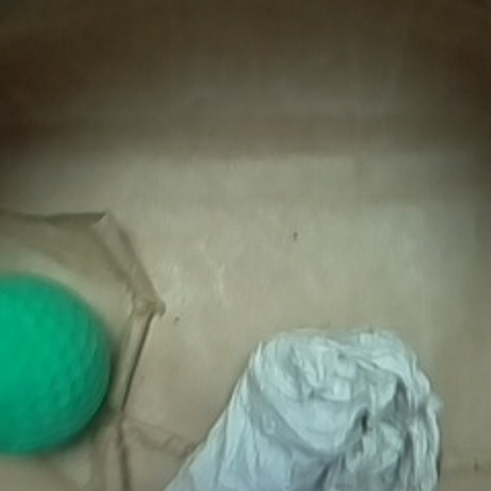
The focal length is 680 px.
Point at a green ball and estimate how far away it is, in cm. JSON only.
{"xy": [13, 350], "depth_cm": 13.9}
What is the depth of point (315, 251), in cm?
17.4
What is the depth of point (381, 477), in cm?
15.7
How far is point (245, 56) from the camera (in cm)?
16.3
